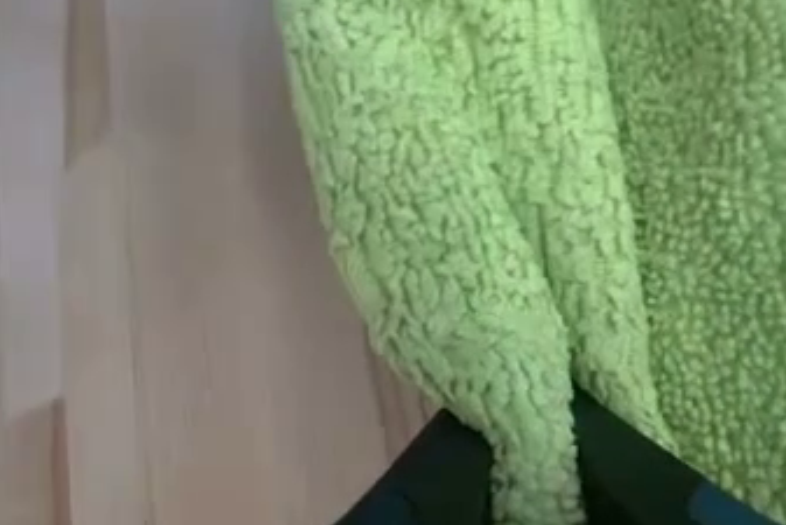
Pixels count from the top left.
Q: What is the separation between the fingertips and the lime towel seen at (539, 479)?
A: 26 millimetres
